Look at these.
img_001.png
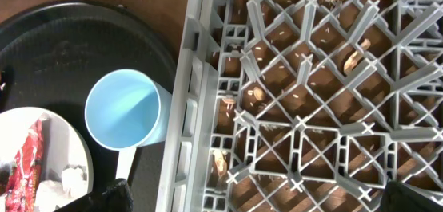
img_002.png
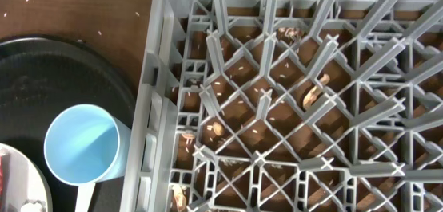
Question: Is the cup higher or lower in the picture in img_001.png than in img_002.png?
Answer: Higher

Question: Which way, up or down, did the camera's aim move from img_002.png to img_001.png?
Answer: Down

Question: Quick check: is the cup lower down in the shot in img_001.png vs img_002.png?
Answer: No

